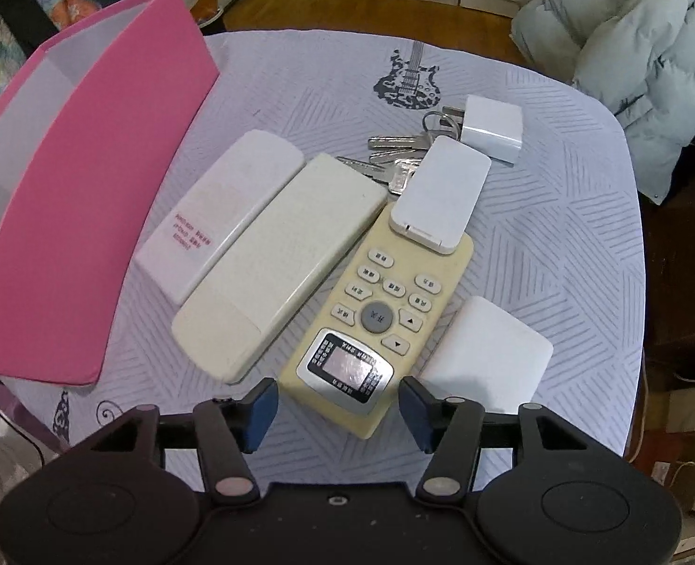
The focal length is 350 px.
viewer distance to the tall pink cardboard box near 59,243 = 6 in.
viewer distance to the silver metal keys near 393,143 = 9 in.
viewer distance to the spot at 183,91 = 9 in.
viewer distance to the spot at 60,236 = 6 in.
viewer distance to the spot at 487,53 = 48 in.
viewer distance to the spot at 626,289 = 7 in.
